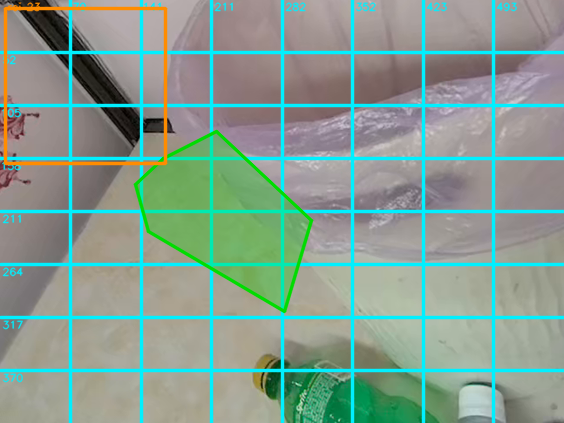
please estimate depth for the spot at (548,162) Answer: In this image, the depth of the spot at (548,162) is roughly 0.243 m.
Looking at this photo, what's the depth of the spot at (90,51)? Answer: The z-distance from the camera to the spot at (90,51) is 0.859 m.
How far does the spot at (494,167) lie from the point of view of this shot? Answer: The spot at (494,167) is at a depth of 0.237 m.
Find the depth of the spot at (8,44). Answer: The camera depth at the spot at (8,44) is 0.779 m.
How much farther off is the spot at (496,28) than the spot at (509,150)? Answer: Measured from the camera, the spot at (496,28) sits behind the spot at (509,150) by 0.226 m.
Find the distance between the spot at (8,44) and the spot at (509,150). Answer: The spot at (8,44) and the spot at (509,150) are 0.749 m apart.
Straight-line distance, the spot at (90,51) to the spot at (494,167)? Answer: The actual distance between the spot at (90,51) and the spot at (494,167) is close to 0.758 m.
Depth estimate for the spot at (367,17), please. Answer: The z-distance from the camera to the spot at (367,17) is 0.482 m.
